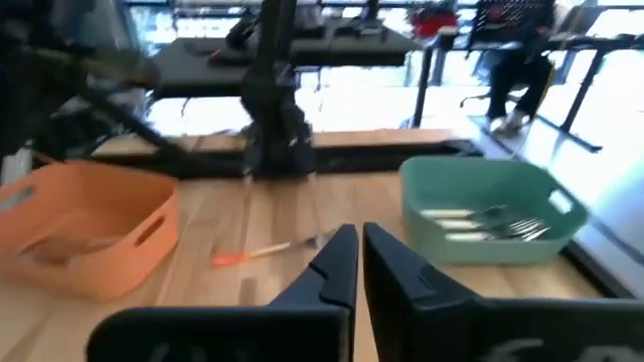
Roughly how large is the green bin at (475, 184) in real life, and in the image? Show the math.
True size ≈ 21.0 cm
Edge pixels: (403, 209), (587, 211)
Apparent size = √((587 − 403)² + (211 − 209)²) = 184 px
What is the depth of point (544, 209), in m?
0.438
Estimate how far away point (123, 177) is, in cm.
43.3
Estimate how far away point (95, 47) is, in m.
0.260
